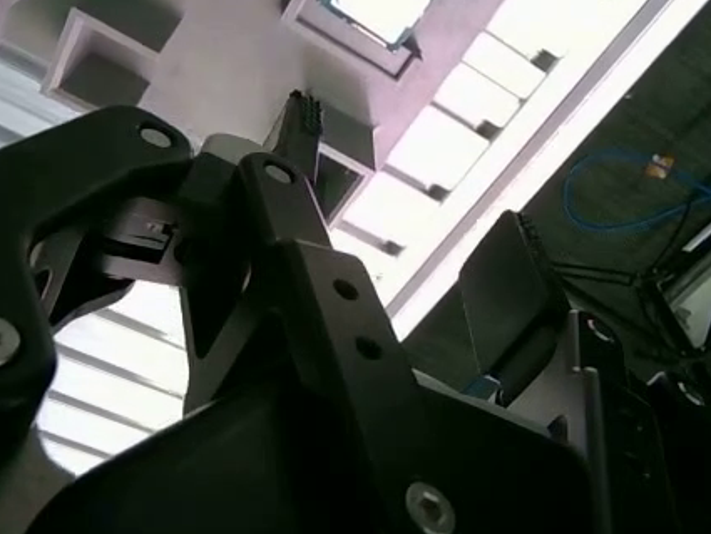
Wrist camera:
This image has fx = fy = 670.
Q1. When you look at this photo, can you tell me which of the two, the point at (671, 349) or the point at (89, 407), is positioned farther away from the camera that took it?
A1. point at (671, 349)

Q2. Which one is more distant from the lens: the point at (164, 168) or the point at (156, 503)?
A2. point at (164, 168)

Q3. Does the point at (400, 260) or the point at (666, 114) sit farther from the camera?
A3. point at (666, 114)

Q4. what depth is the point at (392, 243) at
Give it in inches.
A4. 13.7

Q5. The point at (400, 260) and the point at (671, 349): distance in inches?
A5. 38.7

